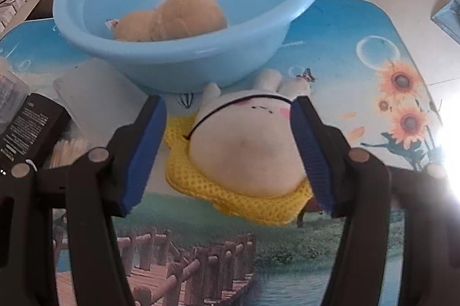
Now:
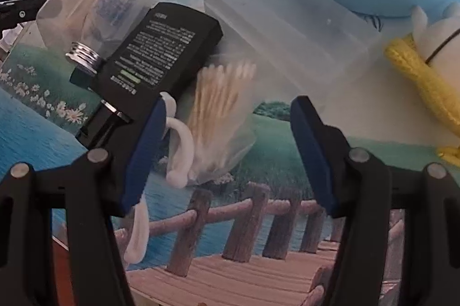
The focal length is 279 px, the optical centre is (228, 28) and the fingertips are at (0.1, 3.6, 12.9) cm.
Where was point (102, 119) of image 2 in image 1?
out of view
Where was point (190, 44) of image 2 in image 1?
[45, 125]
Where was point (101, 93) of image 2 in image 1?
out of view
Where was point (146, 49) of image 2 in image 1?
[20, 129]
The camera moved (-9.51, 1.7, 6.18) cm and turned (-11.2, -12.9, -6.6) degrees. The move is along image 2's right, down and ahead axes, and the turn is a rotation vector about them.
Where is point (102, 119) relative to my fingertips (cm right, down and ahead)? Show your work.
Same point in image 1: out of view, so can't triangulate
Depth: about 15.4 cm
Right of the camera: about -7.8 cm
Down from the camera: about 5.6 cm
Offset = (right, down, depth) - fingertips = (-7.8, 5.6, 15.4) - (0.1, 3.6, 12.9) = (-7.9, 2.0, 2.5) cm
Would closing now pinch that exact spot? no
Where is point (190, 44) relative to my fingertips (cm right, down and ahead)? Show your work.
Same point in image 1: (45, 125)
Lens distortion: too large to triangulate
Depth: about 18.0 cm
Right of the camera = (x - centre x) * depth / focal length = (190 - 228) * 18.0 / 279 = -2.5 cm
Down from the camera = (y - centre y) * depth / focal length = (44 - 28) * 18.0 / 279 = 1.0 cm
Offset = (right, down, depth) - fingertips = (-2.5, 1.0, 18.0) - (0.1, 3.6, 12.9) = (-2.6, -2.6, 5.1) cm
Would closing now pinch that exact spot? no
